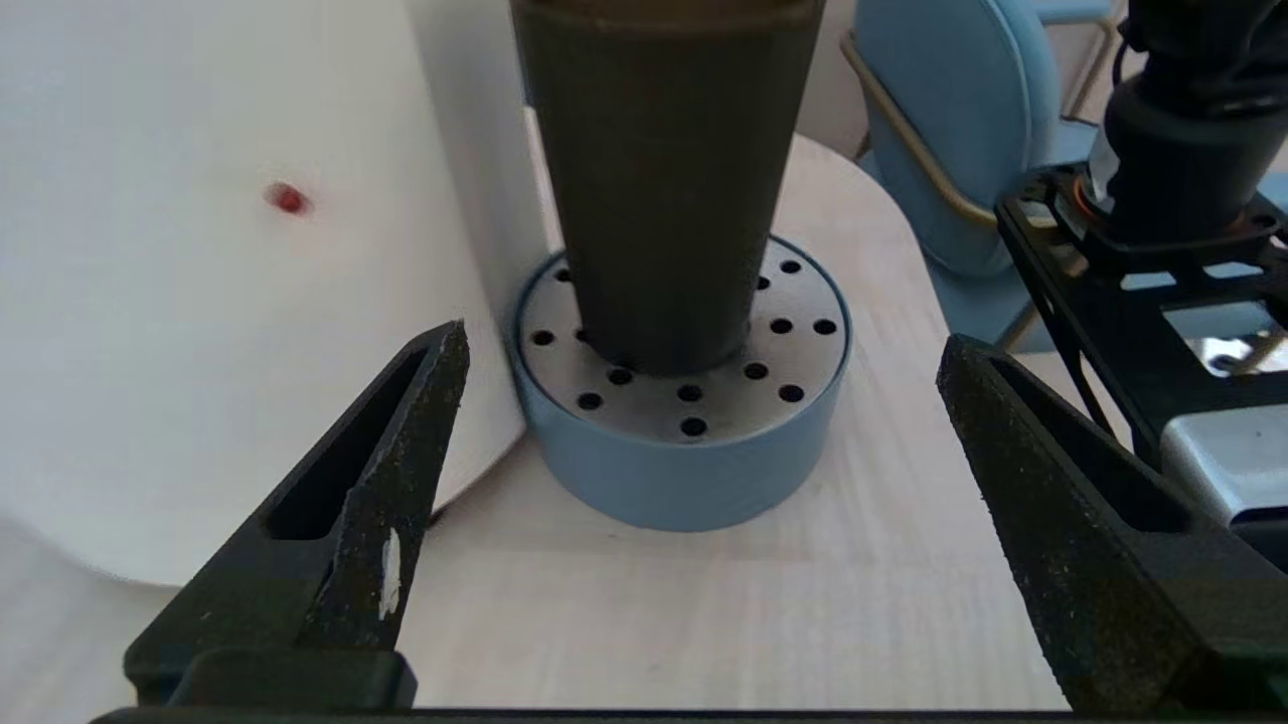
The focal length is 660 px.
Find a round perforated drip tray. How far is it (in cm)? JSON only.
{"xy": [694, 473], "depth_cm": 21.2}
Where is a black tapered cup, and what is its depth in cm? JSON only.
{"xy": [658, 181], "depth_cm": 16.9}
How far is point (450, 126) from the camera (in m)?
0.17
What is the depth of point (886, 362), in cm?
28.7
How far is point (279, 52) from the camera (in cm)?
12.7
